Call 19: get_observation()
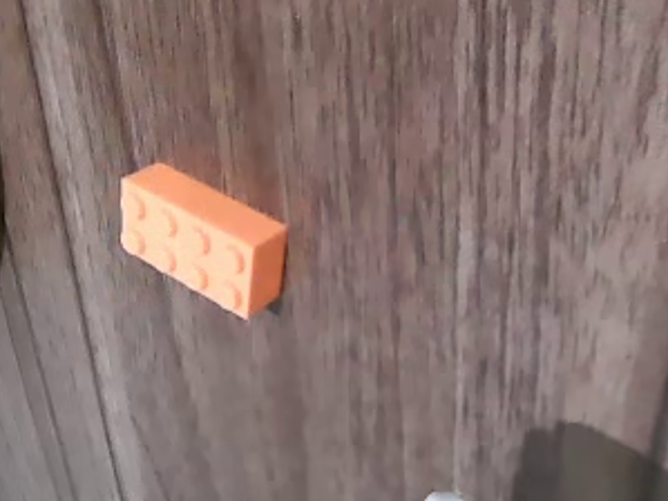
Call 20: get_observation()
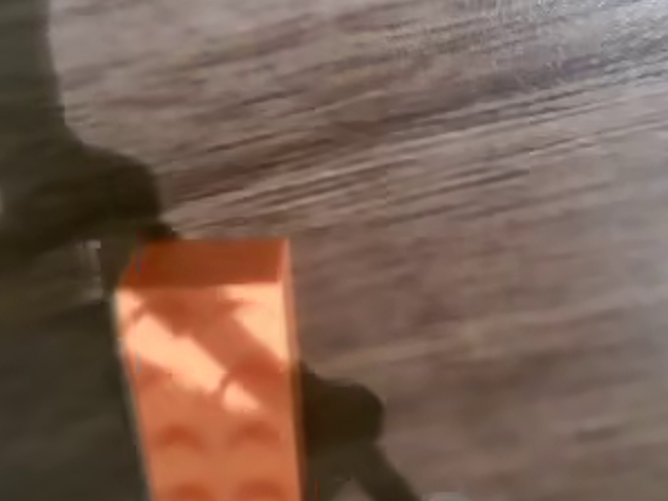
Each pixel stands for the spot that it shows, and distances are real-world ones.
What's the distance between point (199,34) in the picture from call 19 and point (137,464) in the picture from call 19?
13.4 centimeters
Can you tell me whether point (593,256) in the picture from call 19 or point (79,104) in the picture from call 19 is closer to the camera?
point (593,256) in the picture from call 19
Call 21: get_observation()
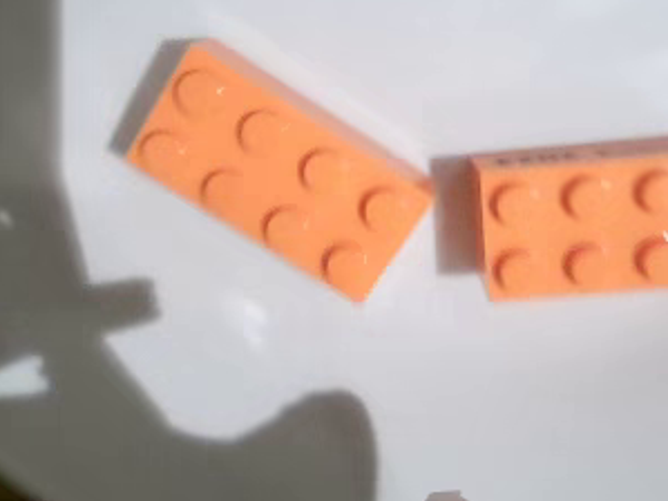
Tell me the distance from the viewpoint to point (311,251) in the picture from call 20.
8.3 centimeters
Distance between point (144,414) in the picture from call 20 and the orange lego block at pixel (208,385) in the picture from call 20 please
0.7 centimeters
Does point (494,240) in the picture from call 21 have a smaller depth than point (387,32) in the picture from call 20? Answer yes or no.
no
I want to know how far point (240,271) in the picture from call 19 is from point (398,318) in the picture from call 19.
3.2 centimeters
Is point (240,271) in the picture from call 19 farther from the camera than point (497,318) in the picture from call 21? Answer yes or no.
yes
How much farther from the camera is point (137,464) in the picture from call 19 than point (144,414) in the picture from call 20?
14.8 centimeters
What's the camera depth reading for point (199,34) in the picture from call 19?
14.6 centimeters
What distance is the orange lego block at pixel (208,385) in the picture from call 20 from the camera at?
7.7 centimeters
